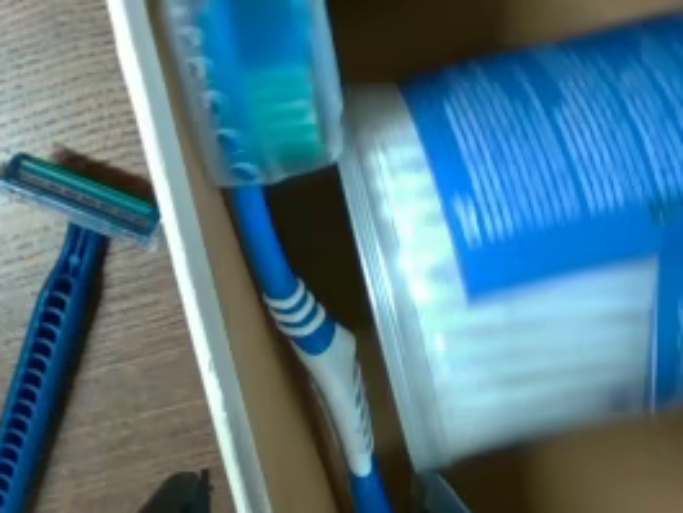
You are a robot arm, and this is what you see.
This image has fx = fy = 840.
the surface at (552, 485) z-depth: 226 mm
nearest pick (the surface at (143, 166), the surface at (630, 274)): The surface at (630, 274)
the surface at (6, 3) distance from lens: 212 mm
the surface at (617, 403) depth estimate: 153 mm
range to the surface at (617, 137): 143 mm
